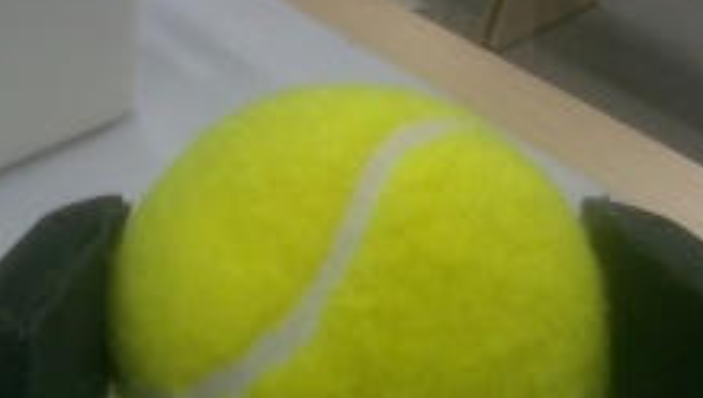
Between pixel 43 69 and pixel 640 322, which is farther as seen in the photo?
pixel 43 69

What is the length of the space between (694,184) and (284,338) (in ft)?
1.218

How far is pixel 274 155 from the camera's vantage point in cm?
6.8

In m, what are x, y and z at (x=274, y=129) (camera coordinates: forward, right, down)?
(0.072, -0.008, -0.007)

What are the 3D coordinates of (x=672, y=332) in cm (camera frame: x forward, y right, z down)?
(7.5, 3.3, 1.4)

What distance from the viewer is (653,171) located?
38.3cm

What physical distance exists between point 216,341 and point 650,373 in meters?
0.048

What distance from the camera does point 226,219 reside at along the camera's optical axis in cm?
6.6

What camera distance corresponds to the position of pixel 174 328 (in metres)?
0.063

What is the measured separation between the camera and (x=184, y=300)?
0.206ft

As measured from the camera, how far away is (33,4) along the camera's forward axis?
9.47 inches

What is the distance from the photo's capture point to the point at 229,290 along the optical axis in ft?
0.202

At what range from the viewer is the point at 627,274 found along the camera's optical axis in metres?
0.083

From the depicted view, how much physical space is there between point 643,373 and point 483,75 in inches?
14.66

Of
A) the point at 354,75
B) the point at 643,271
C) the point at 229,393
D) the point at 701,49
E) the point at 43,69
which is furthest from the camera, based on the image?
the point at 701,49

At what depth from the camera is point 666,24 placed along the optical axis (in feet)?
6.967

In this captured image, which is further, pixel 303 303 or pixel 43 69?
pixel 43 69

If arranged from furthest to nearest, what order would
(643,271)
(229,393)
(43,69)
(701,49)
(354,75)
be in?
(701,49)
(354,75)
(43,69)
(643,271)
(229,393)

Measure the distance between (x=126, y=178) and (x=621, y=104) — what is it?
166.6 cm

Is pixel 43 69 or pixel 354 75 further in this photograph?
pixel 354 75

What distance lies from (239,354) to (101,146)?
0.856 feet

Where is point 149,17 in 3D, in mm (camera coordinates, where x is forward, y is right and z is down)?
(383, -115, -102)
